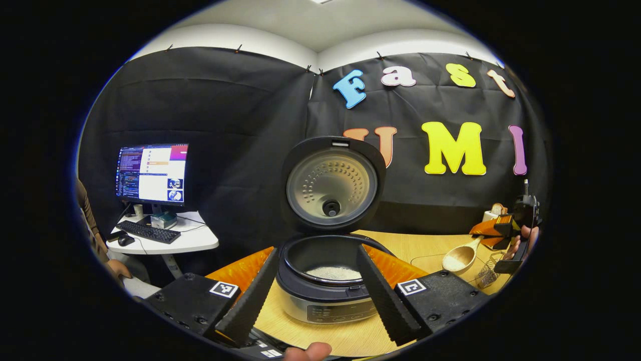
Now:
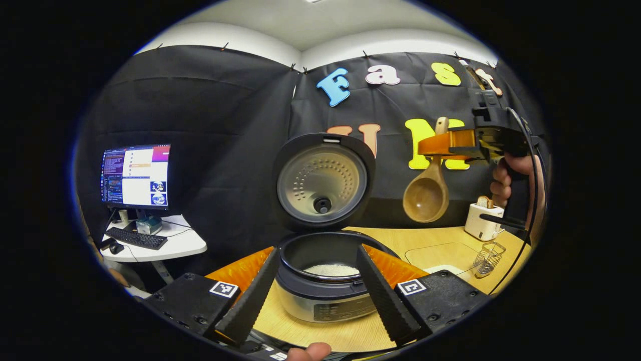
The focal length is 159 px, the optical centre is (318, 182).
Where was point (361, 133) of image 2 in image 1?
[377, 136]
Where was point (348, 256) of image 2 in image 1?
[352, 259]
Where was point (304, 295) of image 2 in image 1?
[302, 296]
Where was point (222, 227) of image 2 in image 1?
[236, 225]
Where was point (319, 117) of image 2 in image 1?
[336, 119]
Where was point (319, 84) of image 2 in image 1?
[335, 86]
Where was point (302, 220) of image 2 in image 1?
[311, 222]
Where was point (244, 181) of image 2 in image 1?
[260, 181]
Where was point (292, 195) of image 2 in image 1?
[301, 197]
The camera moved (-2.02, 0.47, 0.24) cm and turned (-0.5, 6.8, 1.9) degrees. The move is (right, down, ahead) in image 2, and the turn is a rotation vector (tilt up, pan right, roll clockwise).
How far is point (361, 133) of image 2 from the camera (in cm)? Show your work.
Same point in image 1: (377, 136)
Lens distortion: too large to triangulate
Depth by eye ≈ 82.5 cm
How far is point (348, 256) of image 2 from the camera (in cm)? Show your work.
Same point in image 1: (352, 259)
Lens distortion: too large to triangulate
Depth by eye ≈ 35.3 cm
